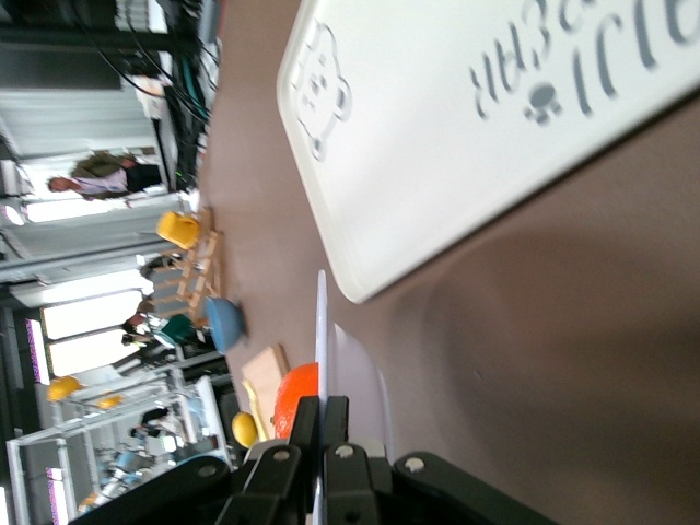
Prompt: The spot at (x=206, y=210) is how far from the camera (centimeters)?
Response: About 103.2 cm.

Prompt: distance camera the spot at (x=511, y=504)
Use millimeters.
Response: About 94 mm.

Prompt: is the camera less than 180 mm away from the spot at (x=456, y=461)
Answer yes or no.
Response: No.

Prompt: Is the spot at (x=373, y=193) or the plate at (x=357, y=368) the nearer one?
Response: The plate at (x=357, y=368).

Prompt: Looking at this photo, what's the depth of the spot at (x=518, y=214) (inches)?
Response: About 9.5 in.

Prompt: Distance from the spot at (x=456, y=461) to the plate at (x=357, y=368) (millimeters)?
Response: About 114 mm.

